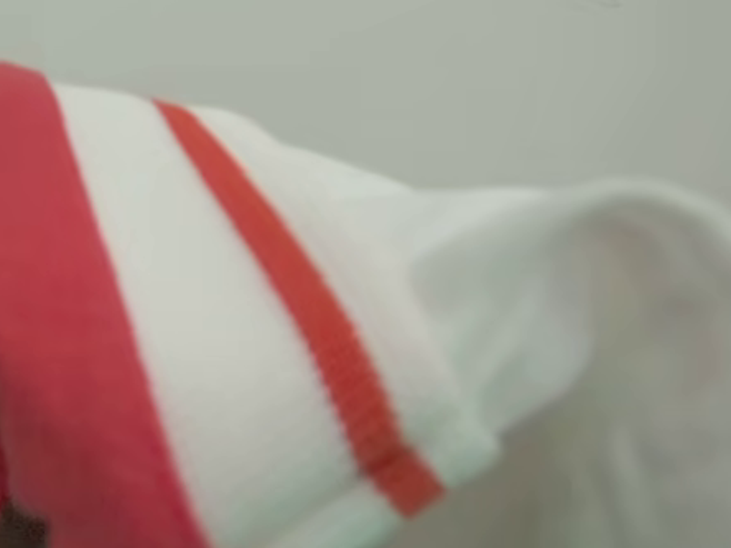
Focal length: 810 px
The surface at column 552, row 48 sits 0.542 metres from the camera.
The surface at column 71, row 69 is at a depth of 0.429 metres.
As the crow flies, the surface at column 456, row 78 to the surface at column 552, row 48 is 0.065 metres.
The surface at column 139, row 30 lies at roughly 0.441 metres from the camera.
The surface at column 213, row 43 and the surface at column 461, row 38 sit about 0.153 metres from each other.
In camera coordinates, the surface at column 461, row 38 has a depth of 0.518 metres.
